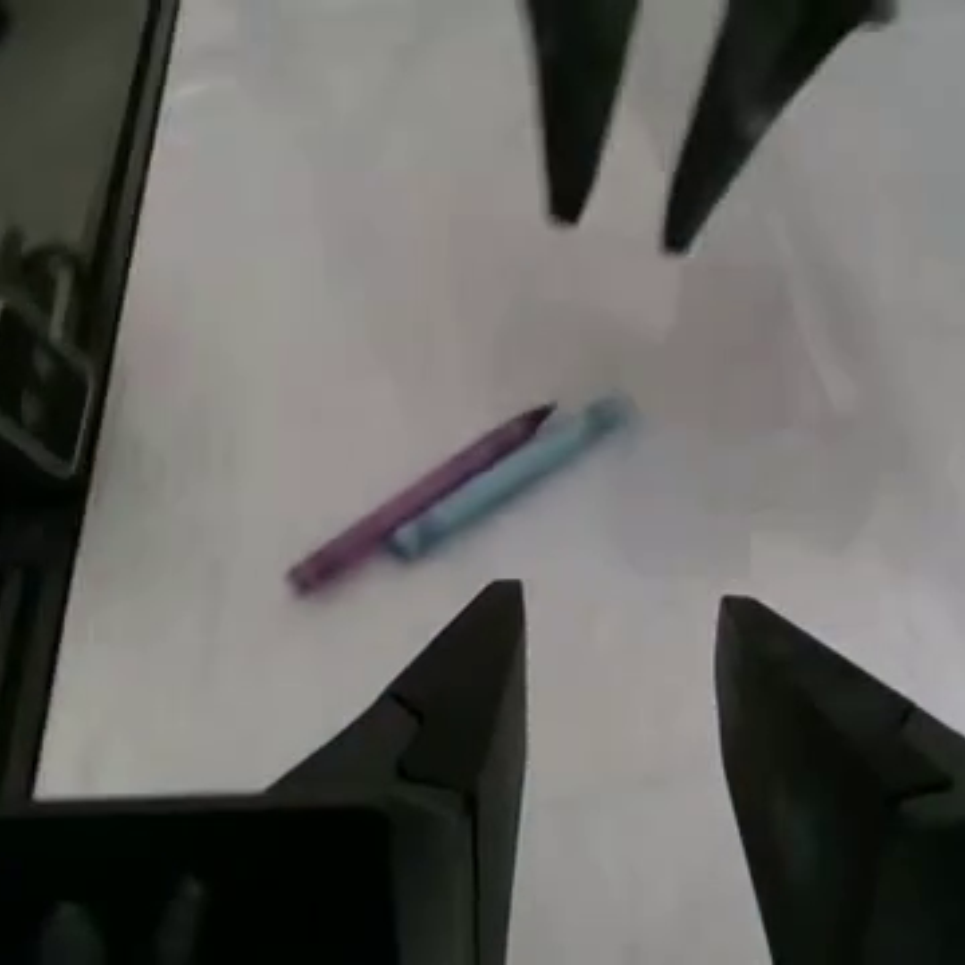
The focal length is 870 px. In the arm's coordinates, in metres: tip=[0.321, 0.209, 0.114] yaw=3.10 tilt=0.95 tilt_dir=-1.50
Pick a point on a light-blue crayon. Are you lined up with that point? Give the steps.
Light-blue crayon: at (569, 432)
Spot straight below the gripper: (656, 827)
Error right in the picture: about -0.019 m
Error up in the picture: about 0.109 m
Picture right, in the arm's axes = (cos(yaw), sin(yaw)) = (cos(3.10), sin(3.10)) = (-0.999, 0.042)
Picture up, in the arm's axes = (-sin(yaw), cos(yaw)) = (-0.042, -0.999)
Move = error right * picture right + error up * picture up = -0.019 * (-0.999, 0.042) + 0.109 * (-0.042, -0.999) = (0.014, -0.110) m
Target = tip + move = (0.321, 0.209) + (0.014, -0.110) = (0.335, 0.099) m
Distance to move = sqrt(0.014^2 + (-0.110)^2) = 0.111 m
Lined up (within 0.02 m)? 0.111 >= 0.02, so no
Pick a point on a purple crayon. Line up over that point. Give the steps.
Purple crayon: at (360, 540)
Spot straight below the gripper: (656, 827)
Error right in the picture: about -0.078 m
Error up in the picture: about 0.078 m
Picture right, in the arm's axes = (cos(yaw), sin(yaw)) = (cos(3.10), sin(3.10)) = (-0.999, 0.042)
Picture up, in the arm's axes = (-sin(yaw), cos(yaw)) = (-0.042, -0.999)
Move = error right * picture right + error up * picture up = -0.078 * (-0.999, 0.042) + 0.078 * (-0.042, -0.999) = (0.075, -0.081) m
Target = tip + move = (0.321, 0.209) + (0.075, -0.081) = (0.396, 0.128) m
Distance to move = sqrt(0.075^2 + (-0.081)^2) = 0.110 m
Lined up before the move (within 0.02 m)? 0.110 >= 0.02, so no
